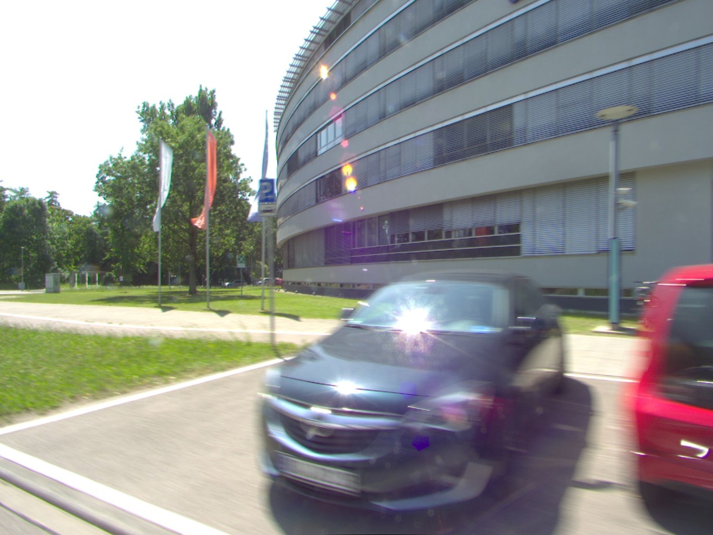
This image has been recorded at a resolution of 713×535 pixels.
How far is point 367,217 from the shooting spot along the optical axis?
83.9 ft

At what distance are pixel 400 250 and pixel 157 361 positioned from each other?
17.8m

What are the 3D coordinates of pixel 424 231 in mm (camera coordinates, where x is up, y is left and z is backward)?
(1746, -3469, -22037)

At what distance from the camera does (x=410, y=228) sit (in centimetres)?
2304

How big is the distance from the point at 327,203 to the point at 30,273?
185 ft

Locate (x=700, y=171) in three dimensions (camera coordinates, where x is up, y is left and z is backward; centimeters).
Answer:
(289, -1079, -1328)

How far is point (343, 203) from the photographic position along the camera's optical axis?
27592mm

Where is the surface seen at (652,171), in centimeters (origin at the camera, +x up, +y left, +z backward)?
(307, -989, -1421)

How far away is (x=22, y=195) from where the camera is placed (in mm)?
67395

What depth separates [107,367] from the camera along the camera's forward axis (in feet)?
21.9

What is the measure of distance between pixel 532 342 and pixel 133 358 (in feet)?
21.2

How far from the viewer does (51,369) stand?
650 cm

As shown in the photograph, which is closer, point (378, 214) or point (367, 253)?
point (378, 214)

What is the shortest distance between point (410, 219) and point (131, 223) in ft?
62.7

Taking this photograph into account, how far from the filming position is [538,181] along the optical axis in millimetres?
16450

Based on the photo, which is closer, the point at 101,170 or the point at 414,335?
the point at 414,335

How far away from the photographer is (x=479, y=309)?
215 inches

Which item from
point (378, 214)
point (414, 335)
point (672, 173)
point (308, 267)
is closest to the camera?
point (414, 335)

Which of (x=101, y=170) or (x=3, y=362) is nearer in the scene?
(x=3, y=362)

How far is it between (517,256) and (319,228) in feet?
55.2

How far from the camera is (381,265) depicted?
2504 centimetres

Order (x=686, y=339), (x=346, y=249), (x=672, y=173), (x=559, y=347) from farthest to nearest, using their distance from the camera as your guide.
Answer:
(x=346, y=249) > (x=672, y=173) > (x=559, y=347) > (x=686, y=339)

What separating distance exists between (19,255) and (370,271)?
196 ft
